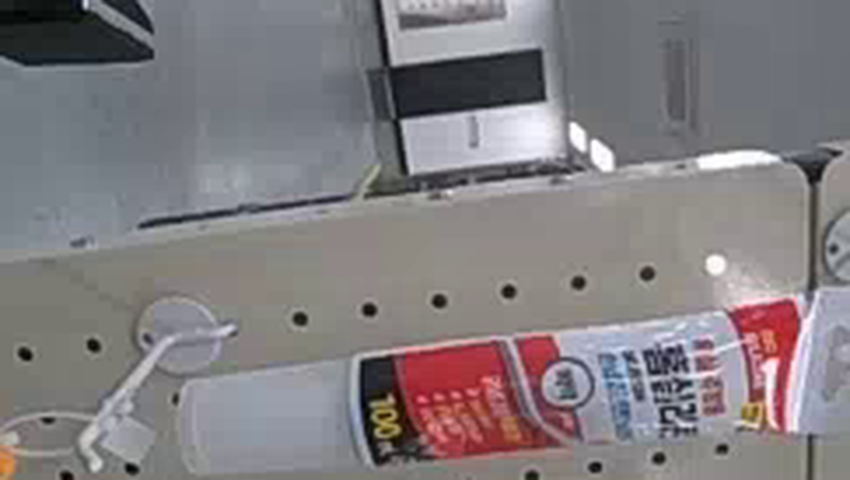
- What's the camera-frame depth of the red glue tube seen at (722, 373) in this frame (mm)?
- 219 mm
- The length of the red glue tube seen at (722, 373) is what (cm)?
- 20.3 cm
